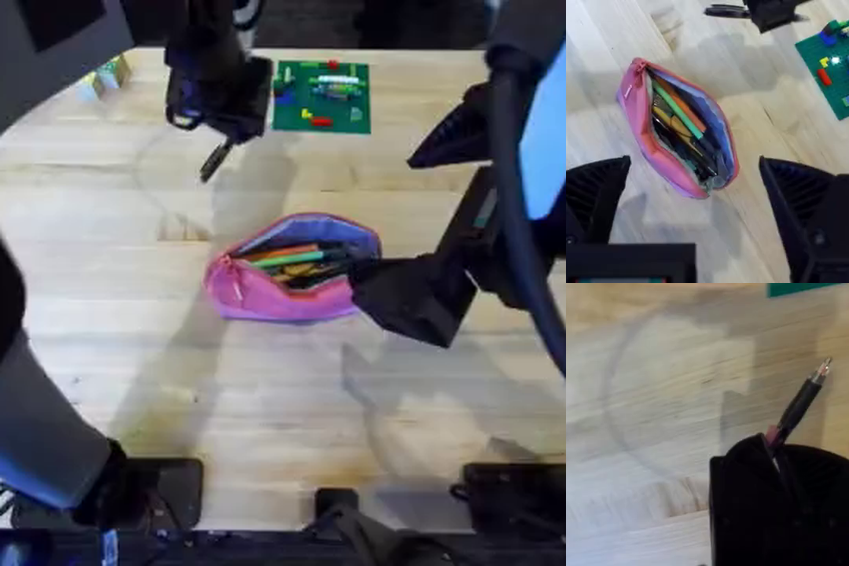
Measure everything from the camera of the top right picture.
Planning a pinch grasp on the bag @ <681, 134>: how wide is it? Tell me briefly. I'd estimate 117 mm.
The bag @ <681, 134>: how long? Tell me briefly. 214 mm, roughly.
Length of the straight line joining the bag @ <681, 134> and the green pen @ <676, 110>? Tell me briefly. That's roughly 37 mm.
